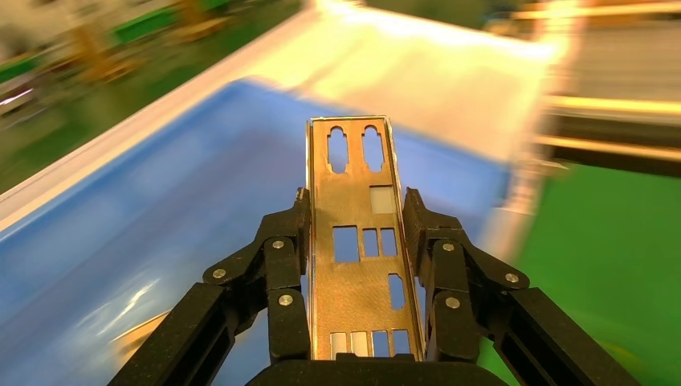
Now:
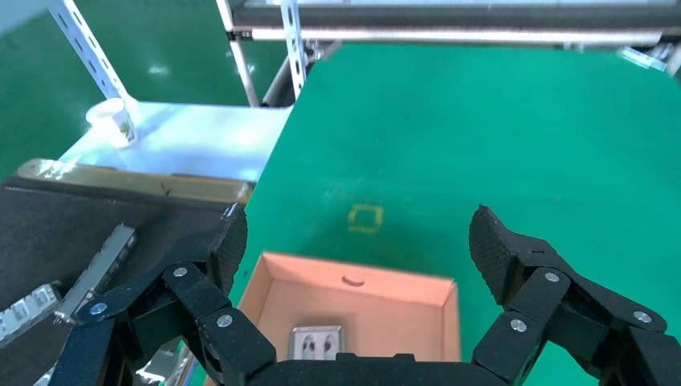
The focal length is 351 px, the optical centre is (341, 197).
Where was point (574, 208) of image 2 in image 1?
out of view
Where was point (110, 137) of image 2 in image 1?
hidden
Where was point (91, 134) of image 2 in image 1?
hidden
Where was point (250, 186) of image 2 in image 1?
hidden
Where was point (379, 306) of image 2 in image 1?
out of view
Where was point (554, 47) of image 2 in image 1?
out of view
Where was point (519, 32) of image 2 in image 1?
out of view
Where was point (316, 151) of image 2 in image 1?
[553, 278]
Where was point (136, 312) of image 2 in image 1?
on the gripper
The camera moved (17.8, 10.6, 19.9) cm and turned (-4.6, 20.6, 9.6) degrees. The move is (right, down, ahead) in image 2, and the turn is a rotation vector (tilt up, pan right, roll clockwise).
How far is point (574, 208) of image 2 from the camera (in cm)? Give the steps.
Same point in image 1: out of view, so can't triangulate
Depth by eye ≈ 39.6 cm
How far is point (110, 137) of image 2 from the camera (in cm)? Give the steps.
Same point in image 1: hidden, so can't triangulate
Depth by eye ≈ 69.4 cm
